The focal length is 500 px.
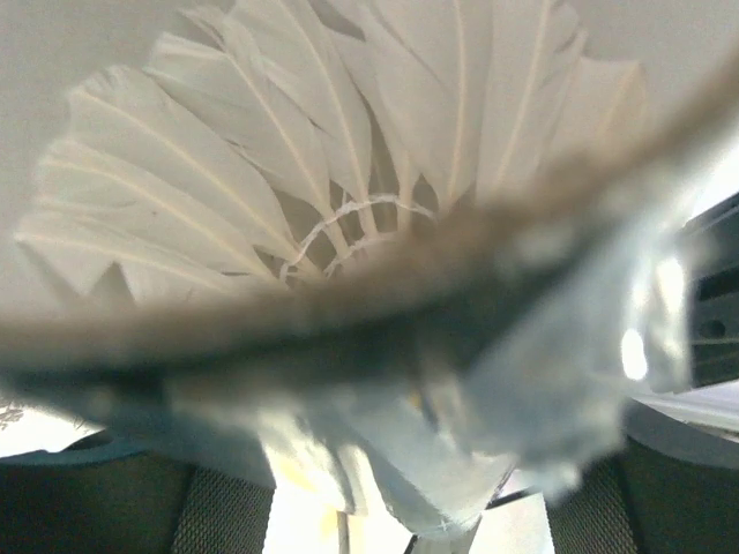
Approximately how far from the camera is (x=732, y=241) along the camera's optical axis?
0.180 metres

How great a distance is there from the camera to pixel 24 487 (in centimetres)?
3.5

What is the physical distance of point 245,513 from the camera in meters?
0.061

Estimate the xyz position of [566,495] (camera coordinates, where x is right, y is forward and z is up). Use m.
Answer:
(0.022, 0.054, -0.025)

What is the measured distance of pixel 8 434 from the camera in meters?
0.170

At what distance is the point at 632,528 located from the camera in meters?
0.044

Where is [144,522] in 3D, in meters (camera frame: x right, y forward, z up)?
(-0.020, 0.046, -0.022)

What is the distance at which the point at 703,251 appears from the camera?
188 millimetres

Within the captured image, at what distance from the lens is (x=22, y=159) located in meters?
0.162

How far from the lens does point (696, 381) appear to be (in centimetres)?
20.9

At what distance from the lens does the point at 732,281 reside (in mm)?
182

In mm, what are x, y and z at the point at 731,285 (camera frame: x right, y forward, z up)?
(144, 183, -3)
